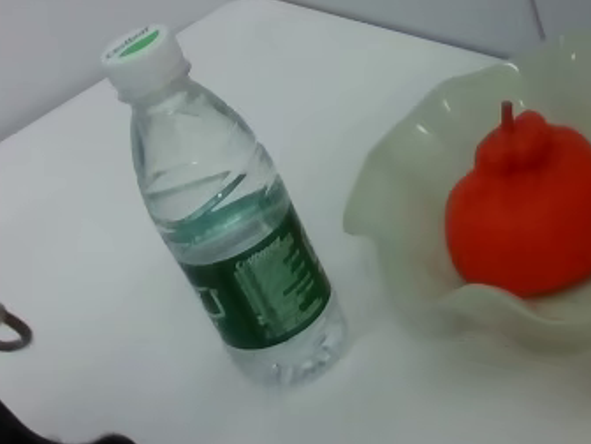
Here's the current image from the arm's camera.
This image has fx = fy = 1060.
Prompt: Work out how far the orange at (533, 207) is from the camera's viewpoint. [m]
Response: 0.469

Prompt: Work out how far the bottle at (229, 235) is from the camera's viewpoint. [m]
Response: 0.457

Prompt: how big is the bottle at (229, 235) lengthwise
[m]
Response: 0.178

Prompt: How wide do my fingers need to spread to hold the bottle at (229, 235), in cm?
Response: 5.7

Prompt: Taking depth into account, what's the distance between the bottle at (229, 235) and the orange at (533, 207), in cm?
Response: 13.4

